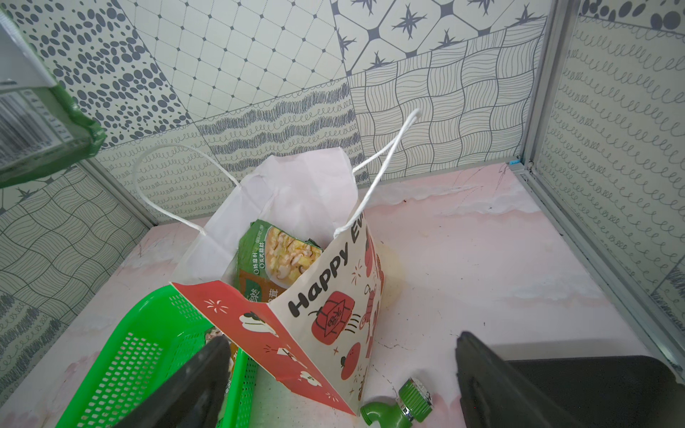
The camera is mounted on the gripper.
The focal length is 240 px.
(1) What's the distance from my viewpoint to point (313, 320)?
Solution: Point (313, 320) has a depth from the camera of 19.2 centimeters.
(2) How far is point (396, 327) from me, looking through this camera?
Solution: Point (396, 327) has a depth from the camera of 38.5 centimeters.
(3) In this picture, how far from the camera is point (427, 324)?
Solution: Along the camera's viewing axis, point (427, 324) is 37.5 centimeters out.
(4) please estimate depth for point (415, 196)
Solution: The camera sees point (415, 196) at a depth of 58.5 centimeters.
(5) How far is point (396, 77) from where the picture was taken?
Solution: Seen from the camera, point (396, 77) lies at a depth of 52.1 centimeters.
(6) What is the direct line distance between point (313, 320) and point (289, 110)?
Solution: distance from point (313, 320) to point (289, 110) is roughly 50.7 centimeters
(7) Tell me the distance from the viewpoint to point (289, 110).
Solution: The camera's distance to point (289, 110) comes out to 58.3 centimeters.
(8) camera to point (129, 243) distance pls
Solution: The camera sees point (129, 243) at a depth of 80.9 centimeters.
